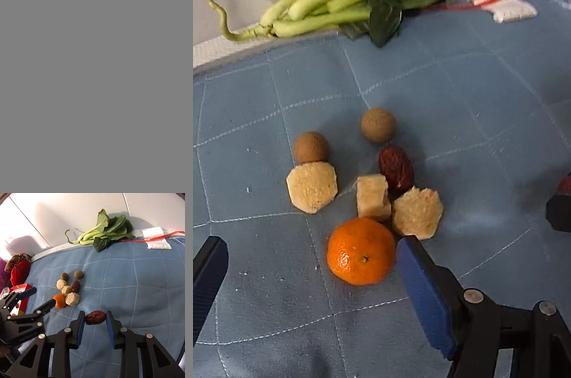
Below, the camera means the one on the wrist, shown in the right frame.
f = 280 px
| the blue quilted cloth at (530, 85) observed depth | 0.20 m. |
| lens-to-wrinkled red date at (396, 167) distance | 0.16 m. |
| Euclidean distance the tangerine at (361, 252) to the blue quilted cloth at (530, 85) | 0.19 m. |
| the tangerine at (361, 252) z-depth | 0.13 m. |
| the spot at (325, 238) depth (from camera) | 0.16 m. |
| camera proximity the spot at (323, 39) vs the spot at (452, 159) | The spot at (452, 159). |
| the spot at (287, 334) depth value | 0.13 m. |
